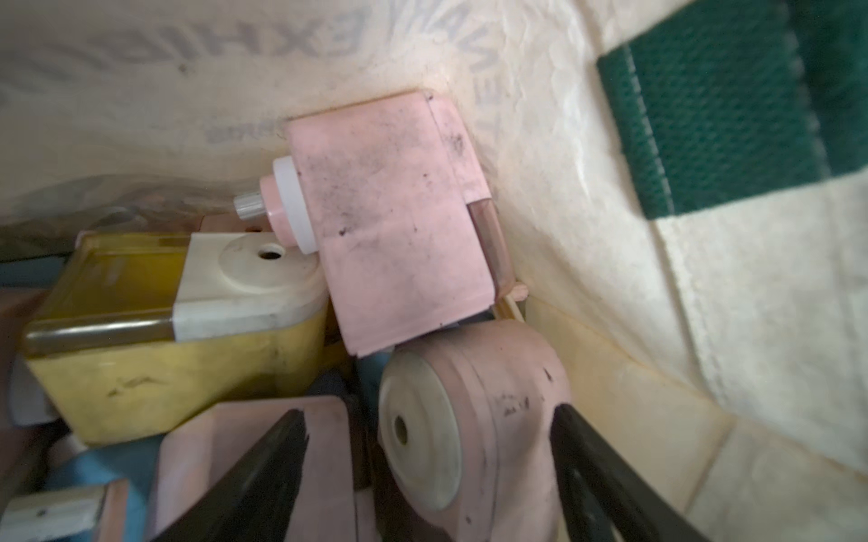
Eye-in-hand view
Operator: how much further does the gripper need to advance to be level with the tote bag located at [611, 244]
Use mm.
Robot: 27 millimetres
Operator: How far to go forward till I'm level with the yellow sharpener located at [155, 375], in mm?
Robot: 12 millimetres
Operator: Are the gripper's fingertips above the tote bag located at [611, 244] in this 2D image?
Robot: no
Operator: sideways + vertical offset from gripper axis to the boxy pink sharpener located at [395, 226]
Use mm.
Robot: left 10 millimetres; up 52 millimetres
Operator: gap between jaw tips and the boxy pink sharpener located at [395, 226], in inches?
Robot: 2.4 inches
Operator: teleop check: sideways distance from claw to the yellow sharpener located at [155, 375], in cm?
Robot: left 9.2 centimetres
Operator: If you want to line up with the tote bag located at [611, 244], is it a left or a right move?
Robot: right
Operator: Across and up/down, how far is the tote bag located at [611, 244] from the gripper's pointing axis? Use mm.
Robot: right 59 millimetres; up 49 millimetres
